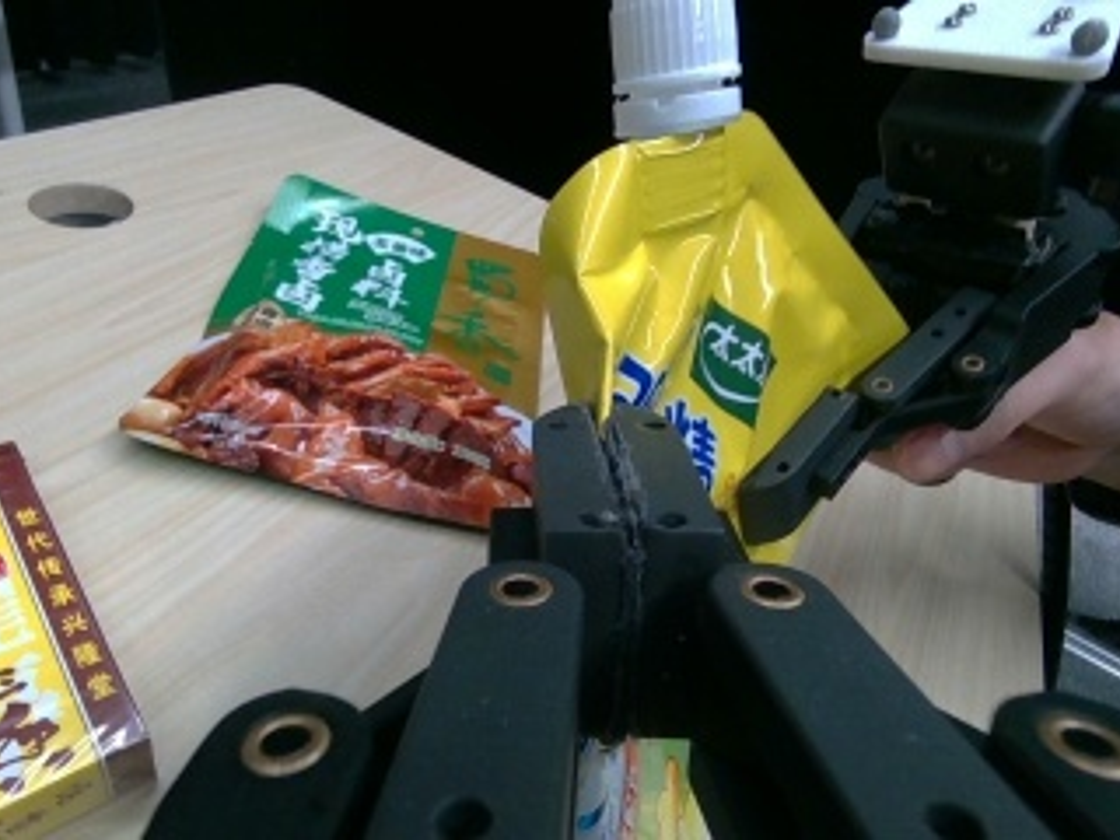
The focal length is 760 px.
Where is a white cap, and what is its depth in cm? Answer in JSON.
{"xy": [673, 36], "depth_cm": 13.1}
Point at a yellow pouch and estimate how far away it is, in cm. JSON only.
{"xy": [719, 306], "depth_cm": 15.0}
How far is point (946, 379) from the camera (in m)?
0.196
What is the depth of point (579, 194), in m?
0.127
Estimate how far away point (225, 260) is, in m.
0.393
